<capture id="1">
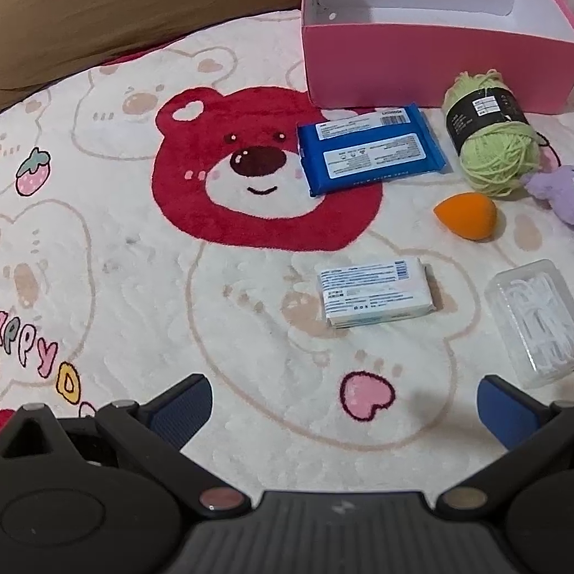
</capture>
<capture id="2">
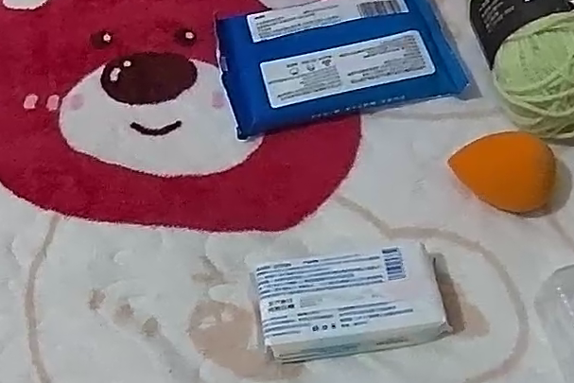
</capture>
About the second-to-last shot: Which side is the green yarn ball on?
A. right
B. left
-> A.
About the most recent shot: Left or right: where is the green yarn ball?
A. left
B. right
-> B.
